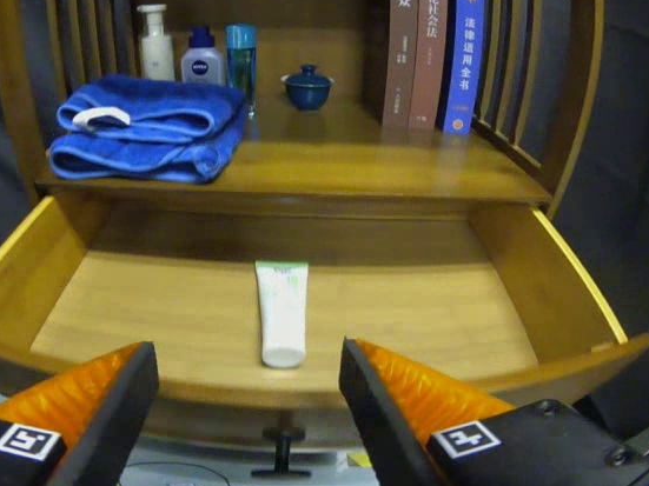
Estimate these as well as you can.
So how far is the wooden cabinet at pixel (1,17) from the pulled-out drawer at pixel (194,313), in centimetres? About 37.3 cm.
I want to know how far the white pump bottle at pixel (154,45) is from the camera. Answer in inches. About 16.1 in.
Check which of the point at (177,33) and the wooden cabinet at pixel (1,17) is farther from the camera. The point at (177,33).
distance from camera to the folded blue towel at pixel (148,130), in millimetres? About 311 mm.
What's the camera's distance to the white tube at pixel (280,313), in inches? About 13.7 in.
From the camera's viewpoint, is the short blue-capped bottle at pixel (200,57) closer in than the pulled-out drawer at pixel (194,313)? No.
